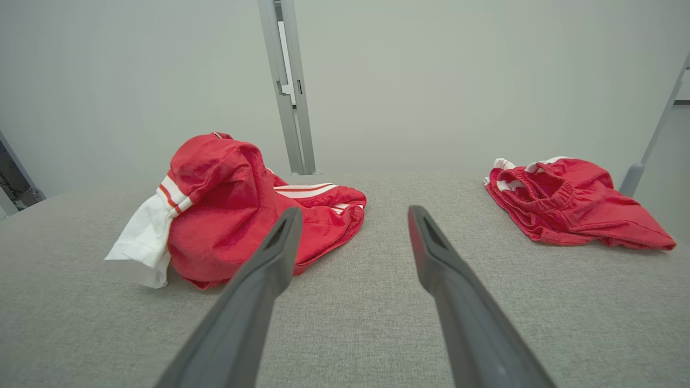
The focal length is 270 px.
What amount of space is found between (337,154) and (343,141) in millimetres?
46

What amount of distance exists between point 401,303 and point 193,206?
0.653 feet

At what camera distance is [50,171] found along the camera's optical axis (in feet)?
2.849

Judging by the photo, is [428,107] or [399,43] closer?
[399,43]

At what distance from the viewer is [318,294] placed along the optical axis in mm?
244

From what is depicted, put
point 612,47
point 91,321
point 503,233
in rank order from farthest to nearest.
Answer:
point 612,47 > point 503,233 > point 91,321

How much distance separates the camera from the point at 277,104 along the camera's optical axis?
725mm

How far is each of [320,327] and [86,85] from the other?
3.190 ft

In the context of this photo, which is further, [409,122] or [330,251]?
[409,122]

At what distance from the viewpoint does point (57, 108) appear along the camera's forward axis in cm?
76.2

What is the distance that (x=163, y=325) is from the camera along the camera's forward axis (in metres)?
0.227

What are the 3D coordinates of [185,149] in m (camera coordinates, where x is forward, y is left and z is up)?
(0.242, 0.146, 0.039)

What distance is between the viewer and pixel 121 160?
83.4cm

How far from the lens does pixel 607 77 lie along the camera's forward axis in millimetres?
636

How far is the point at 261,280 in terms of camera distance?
75 mm

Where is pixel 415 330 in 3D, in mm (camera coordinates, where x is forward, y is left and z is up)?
(211, -57, -110)

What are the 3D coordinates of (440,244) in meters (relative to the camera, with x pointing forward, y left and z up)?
(0.086, -0.031, -0.017)

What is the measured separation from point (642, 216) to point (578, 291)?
0.135m

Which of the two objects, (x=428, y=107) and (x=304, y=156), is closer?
(x=428, y=107)

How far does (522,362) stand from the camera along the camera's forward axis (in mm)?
52

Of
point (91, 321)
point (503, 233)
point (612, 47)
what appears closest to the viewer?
point (91, 321)

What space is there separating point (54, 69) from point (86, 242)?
2.412 ft

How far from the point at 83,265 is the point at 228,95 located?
1.801 ft
